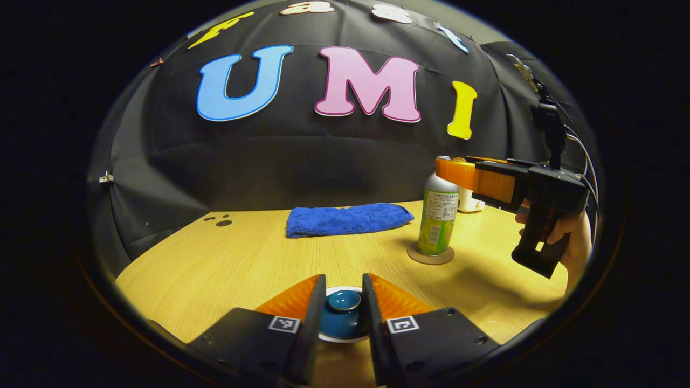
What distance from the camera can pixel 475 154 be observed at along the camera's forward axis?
2.001ft

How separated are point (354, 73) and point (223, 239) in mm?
660

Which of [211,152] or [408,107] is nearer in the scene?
[211,152]

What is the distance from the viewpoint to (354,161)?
0.543 metres

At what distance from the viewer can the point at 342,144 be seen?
1.675ft

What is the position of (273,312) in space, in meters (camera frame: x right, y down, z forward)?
(-0.040, 0.074, 0.072)

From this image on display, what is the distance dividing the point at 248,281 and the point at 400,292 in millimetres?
224

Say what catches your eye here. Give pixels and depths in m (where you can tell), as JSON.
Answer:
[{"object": "folded blue towel", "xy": [347, 220], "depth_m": 0.433}, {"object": "water bottle", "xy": [437, 226]}, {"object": "round coaster", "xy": [429, 255], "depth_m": 0.268}, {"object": "blue teacup lid", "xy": [344, 309], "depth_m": 0.101}, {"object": "wooden table", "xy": [227, 258], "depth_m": 0.260}]

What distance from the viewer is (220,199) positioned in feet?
1.672

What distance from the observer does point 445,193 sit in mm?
240

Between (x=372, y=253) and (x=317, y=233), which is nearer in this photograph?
(x=372, y=253)

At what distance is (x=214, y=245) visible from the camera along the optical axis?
0.304m

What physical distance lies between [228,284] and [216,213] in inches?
18.48

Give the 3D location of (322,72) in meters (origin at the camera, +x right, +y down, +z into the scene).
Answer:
(-0.065, -0.447, 0.394)

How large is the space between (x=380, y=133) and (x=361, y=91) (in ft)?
0.564

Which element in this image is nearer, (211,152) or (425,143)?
(211,152)

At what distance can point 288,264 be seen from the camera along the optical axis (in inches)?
10.55

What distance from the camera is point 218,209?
1.725 feet
